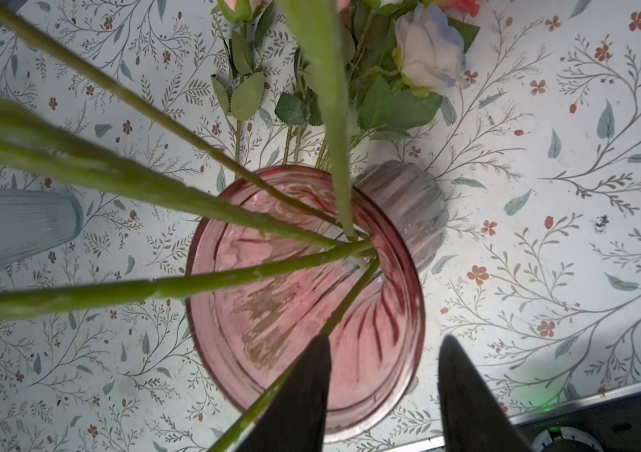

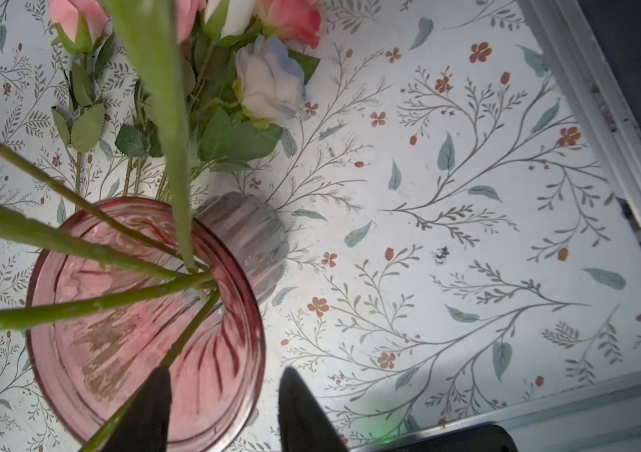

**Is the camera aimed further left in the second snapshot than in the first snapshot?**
no

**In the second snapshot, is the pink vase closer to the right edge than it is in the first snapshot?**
no

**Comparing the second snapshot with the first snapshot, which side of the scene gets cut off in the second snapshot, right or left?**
left

